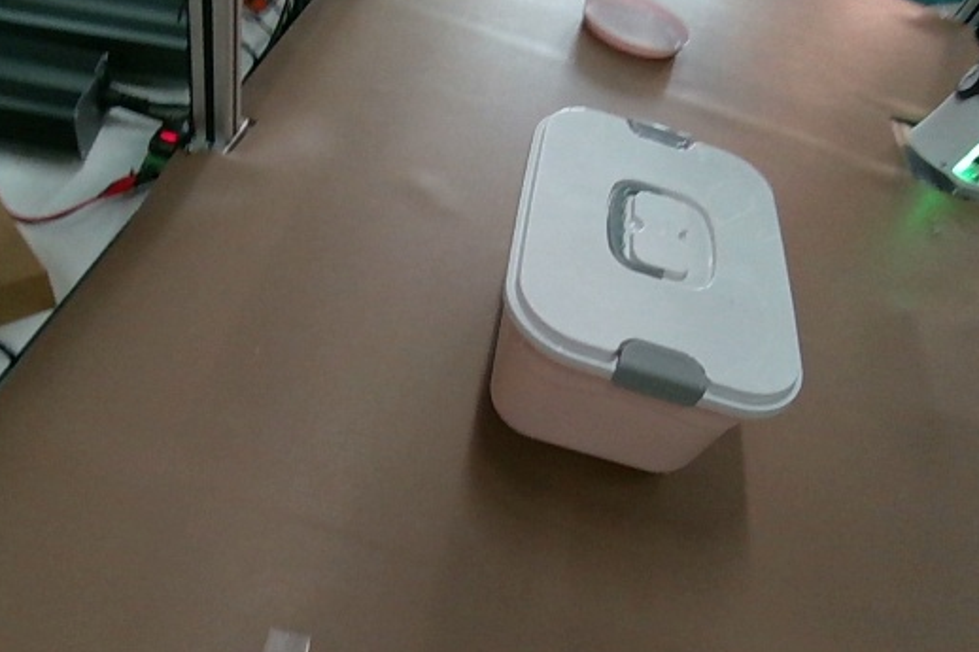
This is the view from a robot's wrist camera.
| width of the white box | 23.0 centimetres |
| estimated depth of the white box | 53.3 centimetres |
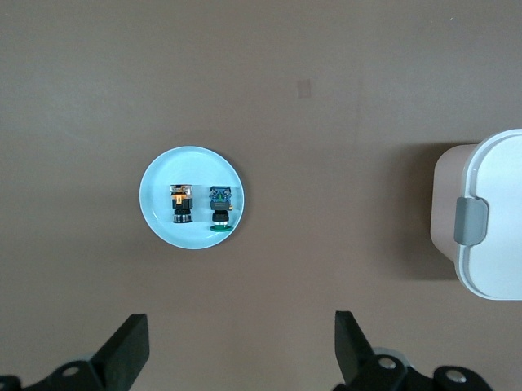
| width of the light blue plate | 18.3 centimetres |
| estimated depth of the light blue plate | 55.8 centimetres |
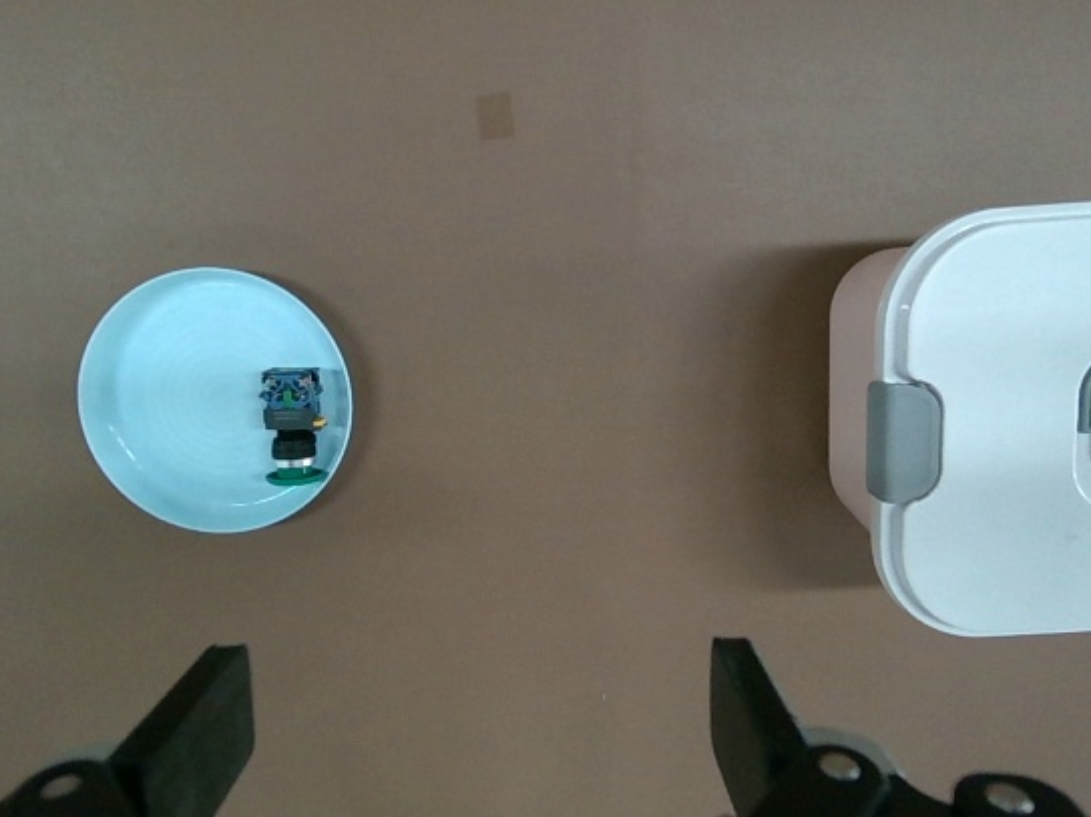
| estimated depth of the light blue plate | 53.5 centimetres |
